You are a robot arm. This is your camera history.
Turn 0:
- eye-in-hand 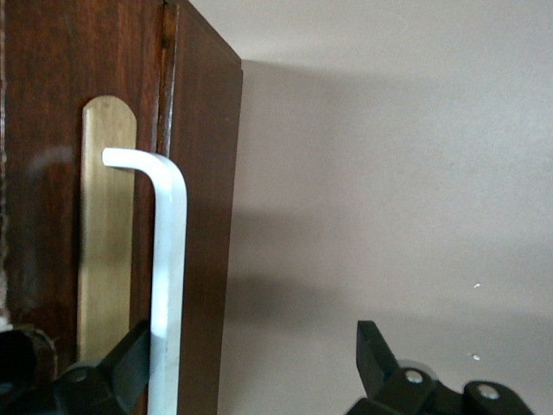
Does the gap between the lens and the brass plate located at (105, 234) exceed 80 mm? Yep
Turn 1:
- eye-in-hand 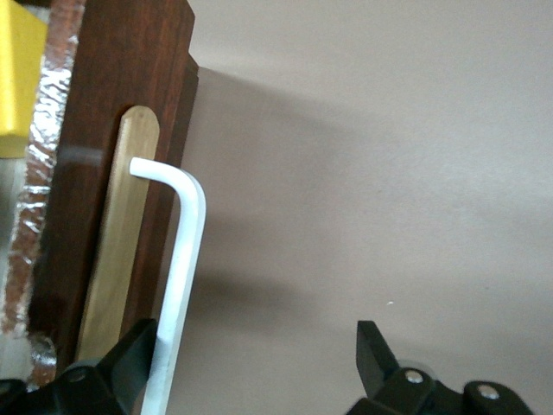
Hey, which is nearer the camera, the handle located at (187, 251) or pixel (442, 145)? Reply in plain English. In the comparison between the handle located at (187, 251) and pixel (442, 145), the closer to the camera is the handle located at (187, 251).
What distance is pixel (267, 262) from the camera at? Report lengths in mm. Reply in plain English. The distance between the camera and pixel (267, 262) comes out to 281 mm.
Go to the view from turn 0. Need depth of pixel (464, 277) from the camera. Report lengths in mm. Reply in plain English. From the lens, pixel (464, 277) is about 246 mm away.
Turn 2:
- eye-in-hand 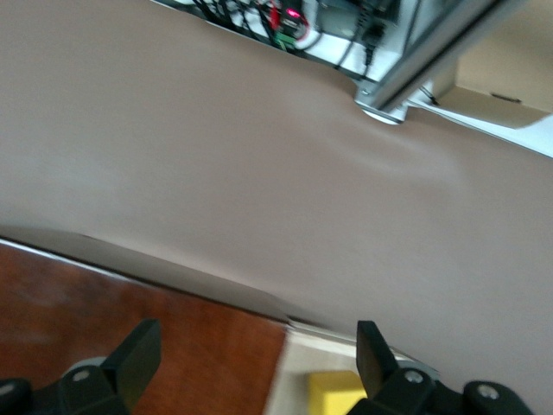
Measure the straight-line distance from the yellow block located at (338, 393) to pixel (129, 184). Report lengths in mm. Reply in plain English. The Euclidean distance from the yellow block located at (338, 393) to pixel (129, 184) measures 377 mm.
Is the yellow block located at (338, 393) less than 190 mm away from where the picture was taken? Nope
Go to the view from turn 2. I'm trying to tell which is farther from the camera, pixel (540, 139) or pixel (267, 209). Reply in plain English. Out of pixel (540, 139) and pixel (267, 209), the one further from the camera is pixel (540, 139).
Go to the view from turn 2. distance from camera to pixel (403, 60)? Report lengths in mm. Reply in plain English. Pixel (403, 60) has a depth from the camera of 378 mm.
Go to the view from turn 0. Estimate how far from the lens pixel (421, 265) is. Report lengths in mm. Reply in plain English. By my estimate, pixel (421, 265) is 252 mm from the camera.
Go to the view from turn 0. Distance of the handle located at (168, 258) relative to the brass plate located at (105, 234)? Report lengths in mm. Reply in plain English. The distance of the brass plate located at (105, 234) from the handle located at (168, 258) is about 32 mm.
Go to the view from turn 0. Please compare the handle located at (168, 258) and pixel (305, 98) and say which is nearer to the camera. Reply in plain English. Depth-wise, of the handle located at (168, 258) and pixel (305, 98), the nearer is the handle located at (168, 258).
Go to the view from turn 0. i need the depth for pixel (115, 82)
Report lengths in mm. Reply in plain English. The distance between the camera and pixel (115, 82) comes out to 140 mm.
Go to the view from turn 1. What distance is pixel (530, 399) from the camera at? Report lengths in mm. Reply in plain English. Seen from the camera, pixel (530, 399) lies at a depth of 260 mm.
